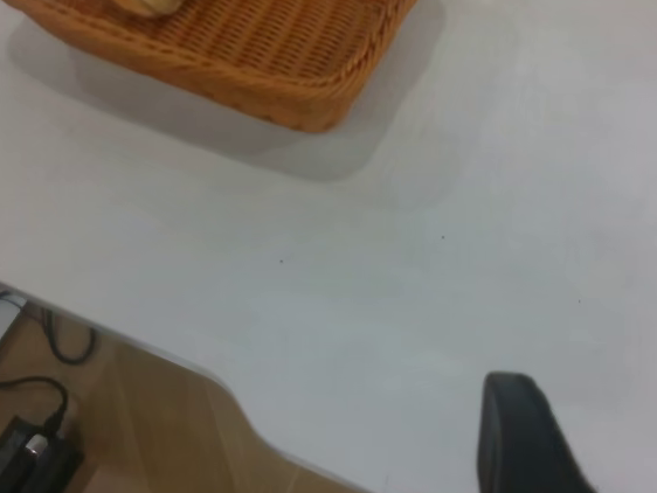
Depth estimate for the wooden floor at (128, 442), please. Measure in inches.
Answer: 46.7 inches
what is distance of pixel (365, 76) to the camera
Measure in inches.
Answer: 16.2 inches
Find the distance between pixel (472, 327) and the camera. Measure in inches.
Answer: 17.2 inches
How far from the camera would you say pixel (495, 150) is in inches?
Answer: 19.4 inches
Pixel (216, 414) — depth in inches?
Answer: 47.2 inches
i need the depth for pixel (564, 457)
Measure in inches.
Answer: 3.8 inches
Can you tell how far pixel (443, 69) is from the camera in inches?
Answer: 20.6 inches
